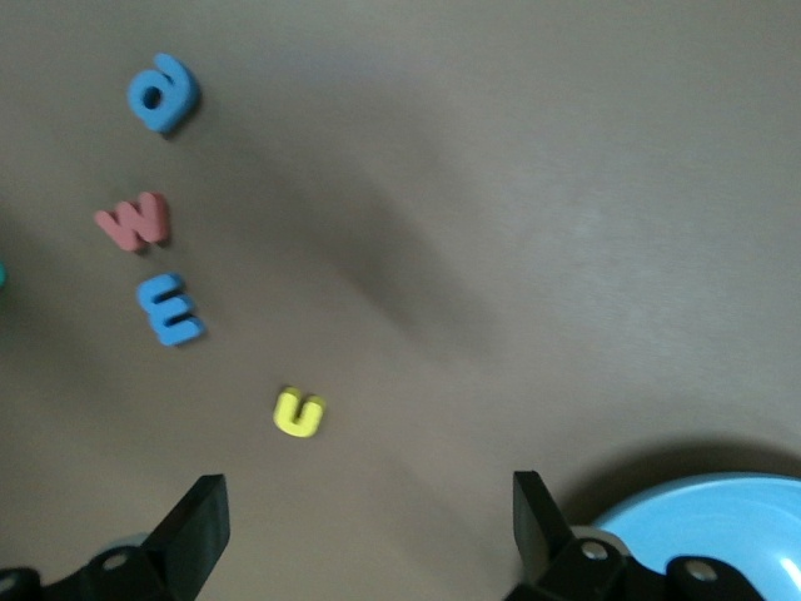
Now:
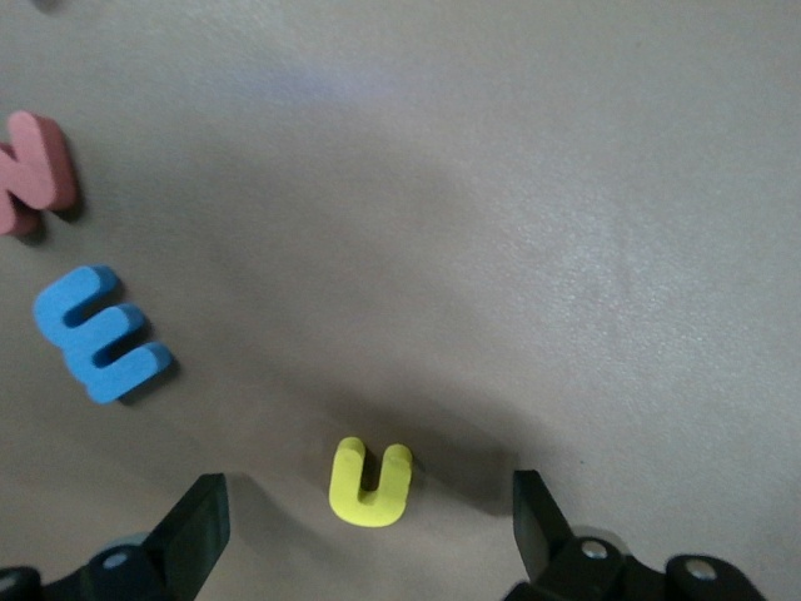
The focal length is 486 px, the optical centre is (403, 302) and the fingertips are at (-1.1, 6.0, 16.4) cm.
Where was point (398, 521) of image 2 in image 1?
[311, 436]
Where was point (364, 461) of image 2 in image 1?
[297, 401]
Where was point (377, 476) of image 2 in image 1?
[303, 411]
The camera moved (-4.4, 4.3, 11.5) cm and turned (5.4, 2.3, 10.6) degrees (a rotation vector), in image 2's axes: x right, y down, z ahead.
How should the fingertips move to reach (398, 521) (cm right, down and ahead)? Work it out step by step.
Same point in image 1: (311, 436)
Lens distortion: small
Corrected for the turn = (311, 436) rotated by (-5.4, -2.3, -10.6) degrees = (319, 505)
Shift in x = 319 - 398 = -79 px
Pixels from centre = 319 - 403 = -84 px
Depth = (focal length * move right - pixels from centre * move ahead) / shift = (486 * (-4.4) - (-84) * 11.5) / (-79) = (-2138.4 - (-966)) / (-79) = -1172.4 / (-79) = 14.8 cm
Right of the camera = (x - centre x) * depth / focal length = (398 - 403) * 14.8 / 486 = -0.2 cm
Down from the camera = (y - centre y) * depth / focal length = (521 - 302) * 14.8 / 486 = 6.7 cm
Offset = (right, down, depth) - fingertips = (-0.2, 6.7, 14.8) - (-1.1, 6.0, 16.4) = (0.9, 0.7, -1.6) cm
Would closing now pinch that exact spot? yes
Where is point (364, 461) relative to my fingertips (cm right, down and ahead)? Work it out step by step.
Same point in image 1: (297, 401)
Lens distortion: small
Corrected for the turn = (297, 401) rotated by (-5.4, -2.3, -10.6) degrees = (299, 471)
Shift in x = 299 - 364 = -65 px
Pixels from centre = 299 - 403 = -104 px
Depth = (focal length * move right - pixels from centre * move ahead) / shift = (486 * (-4.4) - (-104) * 11.5) / (-65) = (-2138.4 - (-1196)) / (-65) = -942.4 / (-65) = 14.5 cm
Right of the camera = (x - centre x) * depth / focal length = (364 - 403) * 14.5 / 486 = -1.2 cm
Down from the camera = (y - centre y) * depth / focal length = (461 - 302) * 14.5 / 486 = 4.7 cm
Offset = (right, down, depth) - fingertips = (-1.2, 4.7, 14.5) - (-1.1, 6.0, 16.4) = (-0.1, -1.3, -1.9) cm
Would closing now pinch that exact spot? maybe
